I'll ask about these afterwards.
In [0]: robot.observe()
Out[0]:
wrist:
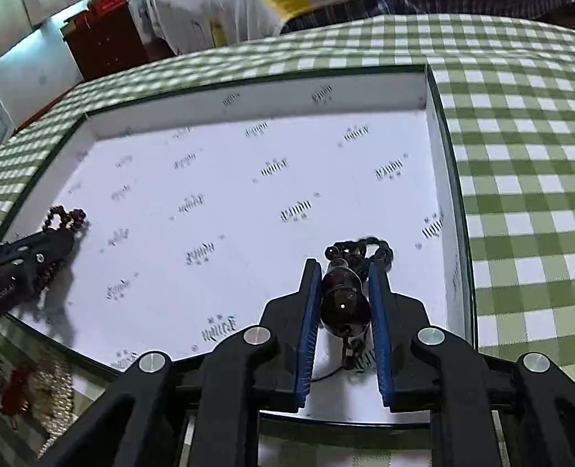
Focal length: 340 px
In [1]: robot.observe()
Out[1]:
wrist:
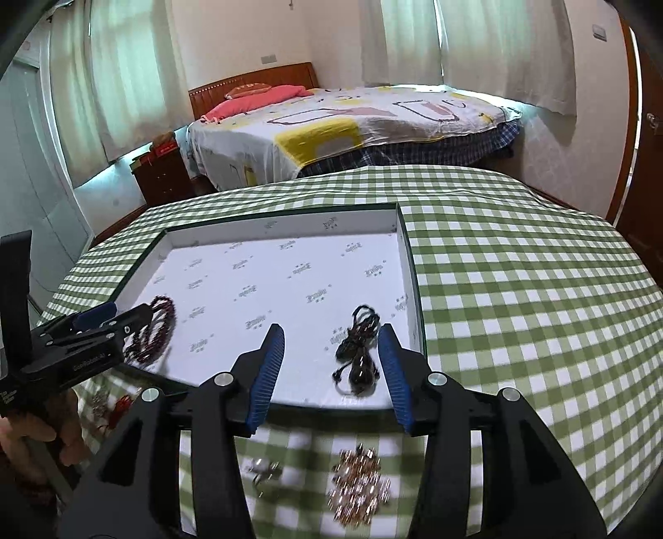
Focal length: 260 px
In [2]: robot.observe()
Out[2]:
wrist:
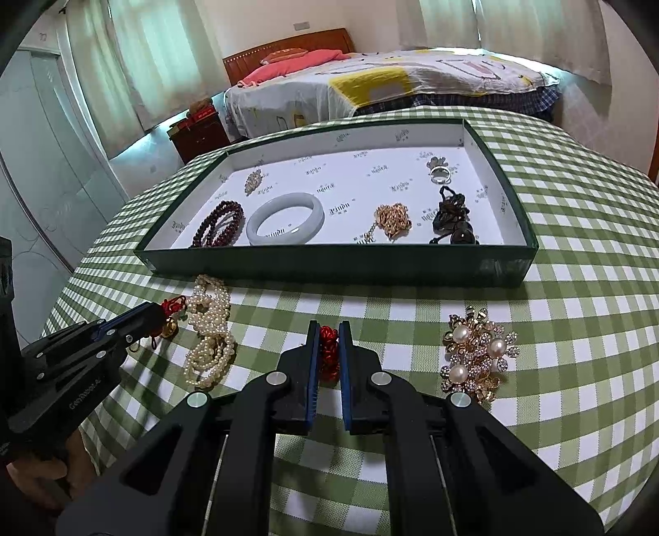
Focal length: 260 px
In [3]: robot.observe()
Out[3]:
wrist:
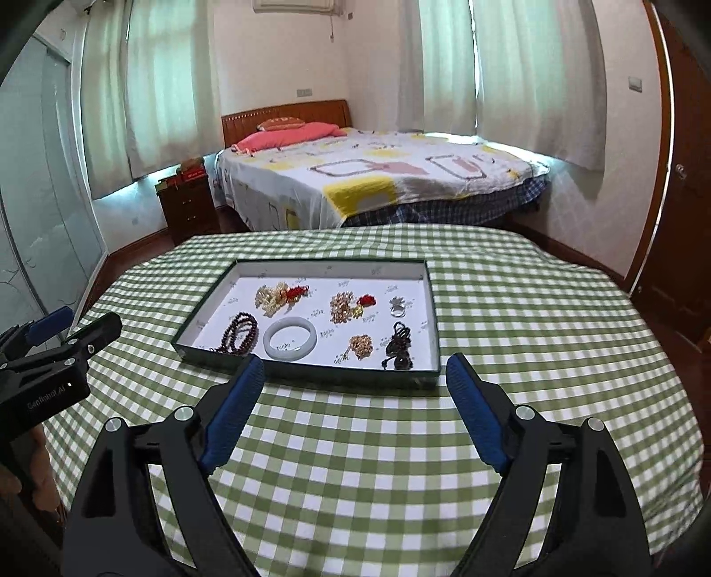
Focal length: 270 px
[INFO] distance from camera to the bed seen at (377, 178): 74.1 centimetres
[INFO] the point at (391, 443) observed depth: 22.6 centimetres
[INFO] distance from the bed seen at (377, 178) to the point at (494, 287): 48.7 centimetres
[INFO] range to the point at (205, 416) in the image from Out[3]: 6.9 centimetres
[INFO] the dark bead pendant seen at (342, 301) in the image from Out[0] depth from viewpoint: 11.2 centimetres
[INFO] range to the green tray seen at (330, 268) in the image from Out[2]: 15.1 centimetres
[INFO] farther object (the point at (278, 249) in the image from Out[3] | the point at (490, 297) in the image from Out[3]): The point at (278, 249) in the image from Out[3]
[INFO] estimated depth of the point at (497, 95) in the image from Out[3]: 122.6 centimetres
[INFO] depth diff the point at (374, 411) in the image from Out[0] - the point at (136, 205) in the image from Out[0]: -11.3 centimetres
